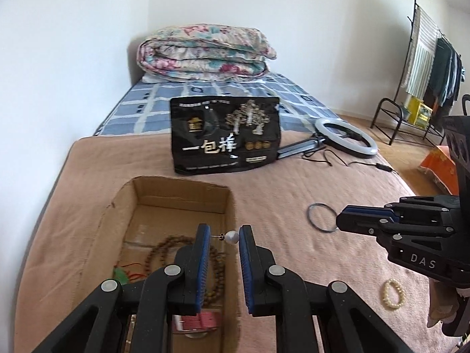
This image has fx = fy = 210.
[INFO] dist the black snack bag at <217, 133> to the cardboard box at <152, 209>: 19.1 centimetres
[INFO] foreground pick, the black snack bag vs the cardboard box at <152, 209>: The cardboard box
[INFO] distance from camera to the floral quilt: 92.0 centimetres
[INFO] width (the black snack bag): 15.7 centimetres
